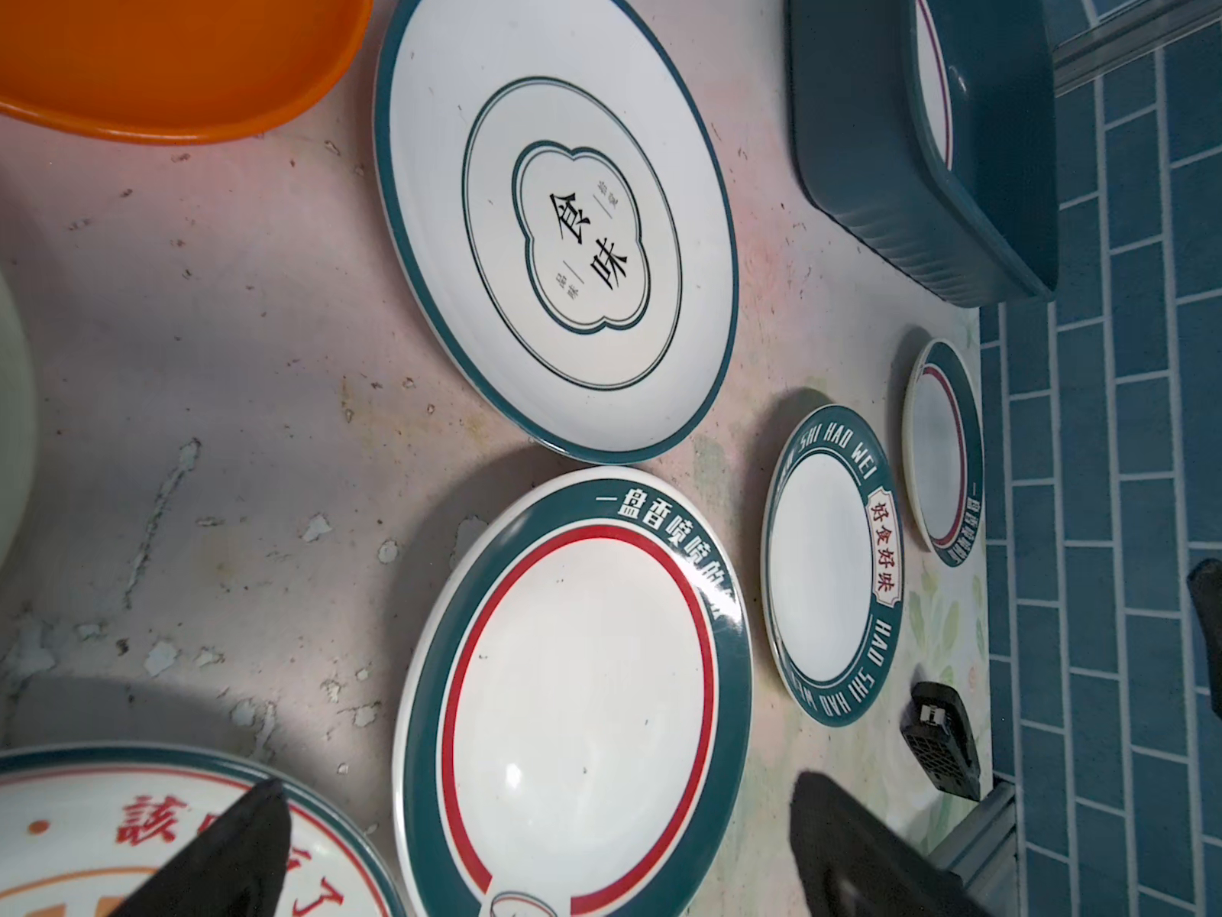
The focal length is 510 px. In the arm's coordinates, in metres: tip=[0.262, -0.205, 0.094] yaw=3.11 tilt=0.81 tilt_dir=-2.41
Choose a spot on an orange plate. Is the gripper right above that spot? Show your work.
Orange plate: pixel (142, 71)
Where the gripper would land: (366, 687)
Gap right in the picture ≈ -0.061 m
Gap up in the picture ≈ 0.151 m
Picture right, in the arm's axes = (cos(yaw), sin(yaw)) = (cos(3.11), sin(3.11)) = (-1.000, 0.032)
Picture up, in the arm's axes = (-sin(yaw), cos(yaw)) = (-0.032, -1.000)
Move = gap right × picture right + gap up × picture up = -0.061 × (-1.000, 0.032) + 0.151 × (-0.032, -1.000) = (0.056, -0.153) m
Goal = tip + move = (0.262, -0.205) + (0.056, -0.153) = (0.318, -0.358) m
Length of the move = √(0.056² + (-0.153)²) = 0.163 m
Lined up (within 0.02 m)? 0.163 ≥ 0.02, so no
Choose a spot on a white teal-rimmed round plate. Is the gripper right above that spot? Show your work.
White teal-rimmed round plate: pixel (575, 704)
Where the gripper would land: (366, 687)
Gap right in the picture ≈ 0.086 m
Gap up in the picture ≈ -0.020 m
Picture right, in the arm's axes = (cos(yaw), sin(yaw)) = (cos(3.11), sin(3.11)) = (-1.000, 0.032)
Picture up, in the arm's axes = (-sin(yaw), cos(yaw)) = (-0.032, -1.000)
Move = gap right × picture right + gap up × picture up = 0.086 × (-1.000, 0.032) + (-0.020) × (-0.032, -1.000) = (-0.085, 0.023) m
Goal = tip + move = (0.262, -0.205) + (-0.085, 0.023) = (0.177, -0.182) m
Length of the move = √((-0.085)² + 0.023²) = 0.088 m
Lined up (within 0.02 m)? 0.088 ≥ 0.02, so no
